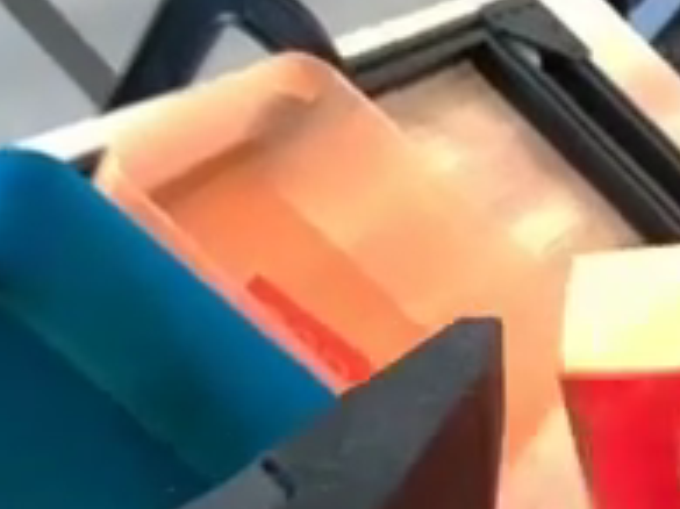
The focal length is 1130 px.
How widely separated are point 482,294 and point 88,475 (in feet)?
0.61

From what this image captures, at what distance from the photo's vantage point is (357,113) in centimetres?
52.0

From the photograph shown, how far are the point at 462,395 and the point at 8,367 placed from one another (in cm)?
36.6

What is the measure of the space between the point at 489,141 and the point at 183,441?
28.4 cm

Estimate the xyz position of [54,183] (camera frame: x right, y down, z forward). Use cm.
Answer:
(-9.2, -2.5, 41.2)

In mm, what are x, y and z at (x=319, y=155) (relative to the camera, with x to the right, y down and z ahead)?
(-7, -46, 538)

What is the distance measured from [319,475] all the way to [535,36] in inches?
25.90

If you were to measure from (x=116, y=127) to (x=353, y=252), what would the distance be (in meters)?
0.12

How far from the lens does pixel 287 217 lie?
53.3 centimetres

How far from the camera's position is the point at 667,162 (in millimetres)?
689

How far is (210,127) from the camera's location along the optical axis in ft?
1.61

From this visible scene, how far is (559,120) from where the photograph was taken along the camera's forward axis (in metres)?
0.67

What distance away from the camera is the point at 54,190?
41.4 centimetres

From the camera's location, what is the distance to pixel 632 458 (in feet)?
0.36

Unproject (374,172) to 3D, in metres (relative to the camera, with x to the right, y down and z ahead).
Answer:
(0.018, -0.038, 0.528)

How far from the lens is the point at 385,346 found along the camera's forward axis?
1.680ft

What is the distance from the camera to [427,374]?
0.308ft
